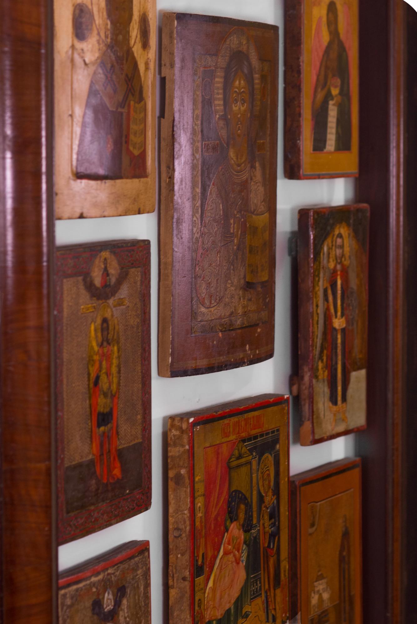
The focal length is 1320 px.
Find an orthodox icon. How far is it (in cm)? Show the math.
Location: (219, 196)
Endpoints: (214, 368), (224, 21)
Size in pixels = sqrt((224 - 214)^2 + (368 - 21)^2) = 347 px
True size: about 33.0 cm
Distance = focal length * true size / size in pixels = 1320 * 33.0 / 347 = 125.5 cm
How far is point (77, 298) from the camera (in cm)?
112.8
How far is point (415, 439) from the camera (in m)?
1.50
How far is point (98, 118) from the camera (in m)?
1.12
